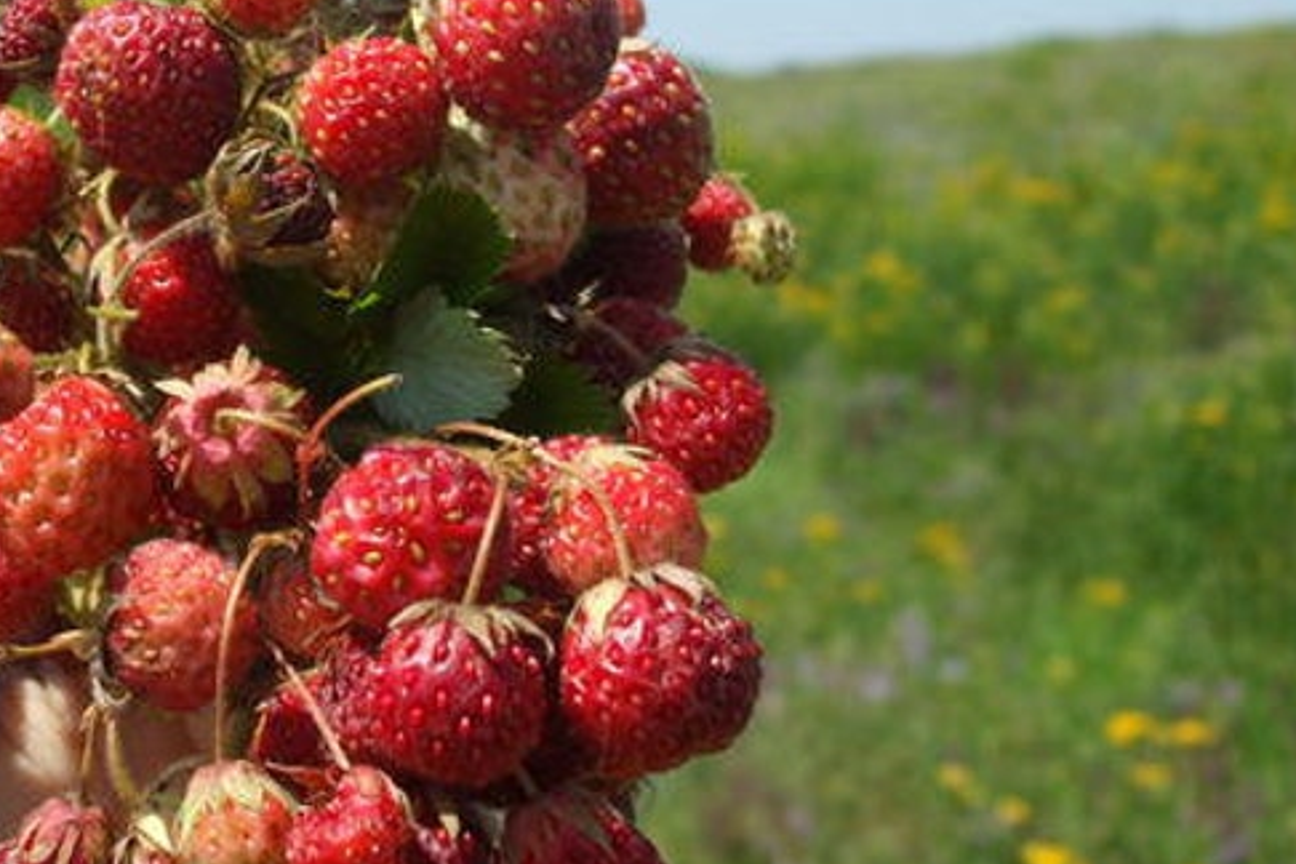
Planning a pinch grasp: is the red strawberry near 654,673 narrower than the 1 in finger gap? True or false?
True.
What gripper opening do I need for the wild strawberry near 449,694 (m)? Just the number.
0.016
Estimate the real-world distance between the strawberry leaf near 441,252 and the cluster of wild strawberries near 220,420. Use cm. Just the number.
2.2
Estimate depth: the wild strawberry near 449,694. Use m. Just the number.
0.201
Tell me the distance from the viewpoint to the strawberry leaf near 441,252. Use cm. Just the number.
22.4
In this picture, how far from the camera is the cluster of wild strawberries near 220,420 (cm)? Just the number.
21.9
